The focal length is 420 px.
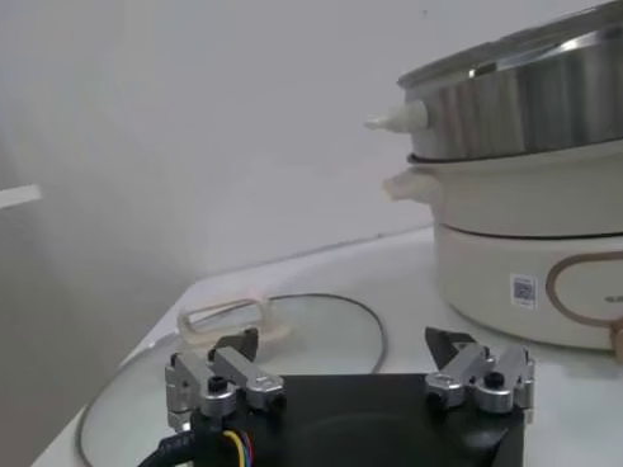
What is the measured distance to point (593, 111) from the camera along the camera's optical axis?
231 mm

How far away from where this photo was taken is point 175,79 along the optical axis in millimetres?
652

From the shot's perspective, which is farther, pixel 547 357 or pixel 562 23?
pixel 547 357

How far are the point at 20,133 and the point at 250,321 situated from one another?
1.703 feet

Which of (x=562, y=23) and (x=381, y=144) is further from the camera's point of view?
(x=381, y=144)

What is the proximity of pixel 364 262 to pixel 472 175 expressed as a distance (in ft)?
1.044

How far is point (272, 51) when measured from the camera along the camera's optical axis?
63.6 cm

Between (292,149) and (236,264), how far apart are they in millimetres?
221

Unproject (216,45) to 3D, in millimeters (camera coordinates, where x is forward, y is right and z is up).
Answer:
(637, -145, 286)

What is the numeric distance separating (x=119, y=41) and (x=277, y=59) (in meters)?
0.242

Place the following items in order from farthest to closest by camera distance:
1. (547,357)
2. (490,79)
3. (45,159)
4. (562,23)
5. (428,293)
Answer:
(45,159) > (428,293) > (547,357) > (490,79) > (562,23)

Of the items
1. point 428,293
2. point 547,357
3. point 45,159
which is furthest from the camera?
point 45,159

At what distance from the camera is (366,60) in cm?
63.4

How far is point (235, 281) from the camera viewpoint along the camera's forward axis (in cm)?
66.8

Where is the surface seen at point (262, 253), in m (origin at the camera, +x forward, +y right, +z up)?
(0.721, -0.085, -0.034)

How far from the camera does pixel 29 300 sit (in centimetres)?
75.9

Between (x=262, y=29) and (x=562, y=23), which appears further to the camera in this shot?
(x=262, y=29)

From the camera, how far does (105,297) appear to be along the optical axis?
0.753 metres

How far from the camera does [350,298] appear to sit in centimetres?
48.9

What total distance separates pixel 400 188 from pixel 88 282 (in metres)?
0.624

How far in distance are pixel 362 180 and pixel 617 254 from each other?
0.458m

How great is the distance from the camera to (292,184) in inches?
27.11

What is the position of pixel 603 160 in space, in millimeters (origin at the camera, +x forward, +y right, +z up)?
(237, 170, 42)
